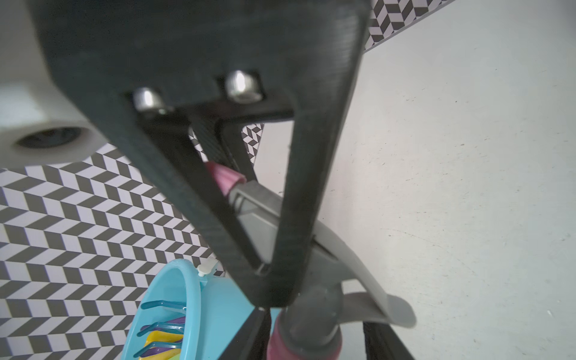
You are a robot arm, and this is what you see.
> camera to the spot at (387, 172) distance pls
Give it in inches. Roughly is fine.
approximately 12 inches
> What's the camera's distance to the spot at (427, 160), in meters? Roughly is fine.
approximately 0.29 meters
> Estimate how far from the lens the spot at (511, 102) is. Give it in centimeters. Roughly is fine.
approximately 25 centimeters
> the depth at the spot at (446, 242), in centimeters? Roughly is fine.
approximately 24 centimeters
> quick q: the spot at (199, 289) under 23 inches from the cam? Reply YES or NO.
YES
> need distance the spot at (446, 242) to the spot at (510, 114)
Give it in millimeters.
approximately 165 millimeters
